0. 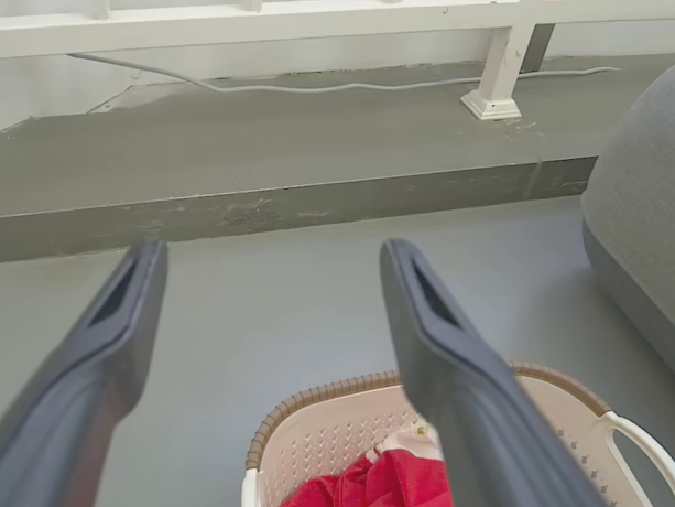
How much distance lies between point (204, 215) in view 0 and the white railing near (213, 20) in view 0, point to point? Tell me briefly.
About 250mm, straight-line.
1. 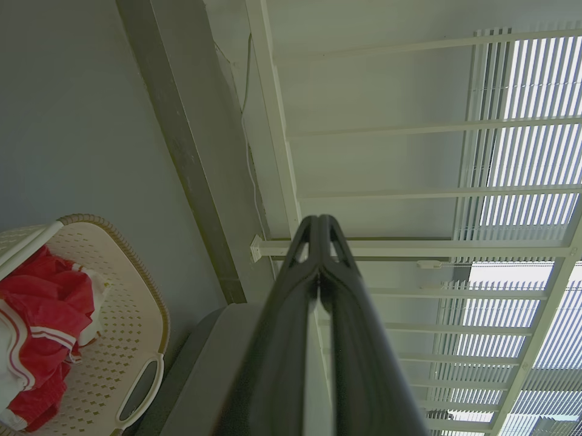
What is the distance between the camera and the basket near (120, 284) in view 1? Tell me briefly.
About 486mm from the camera.
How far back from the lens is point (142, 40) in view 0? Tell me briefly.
Roughly 645mm from the viewpoint.
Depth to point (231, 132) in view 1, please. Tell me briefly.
Roughly 905mm from the viewpoint.
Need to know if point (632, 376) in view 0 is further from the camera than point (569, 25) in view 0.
no
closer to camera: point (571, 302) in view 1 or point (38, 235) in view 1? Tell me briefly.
I'd say point (38, 235) in view 1.
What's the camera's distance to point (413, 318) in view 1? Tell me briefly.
Estimated at 1143mm.
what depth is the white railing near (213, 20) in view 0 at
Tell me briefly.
It's 656mm away.
